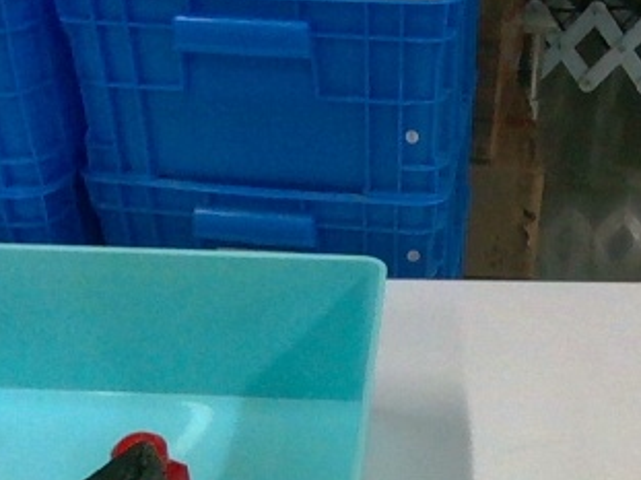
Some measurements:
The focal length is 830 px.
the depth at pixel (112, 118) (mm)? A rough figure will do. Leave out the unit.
714

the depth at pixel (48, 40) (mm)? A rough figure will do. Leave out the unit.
697

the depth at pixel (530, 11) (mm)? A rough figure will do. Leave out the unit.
1453

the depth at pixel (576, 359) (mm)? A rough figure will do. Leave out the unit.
550

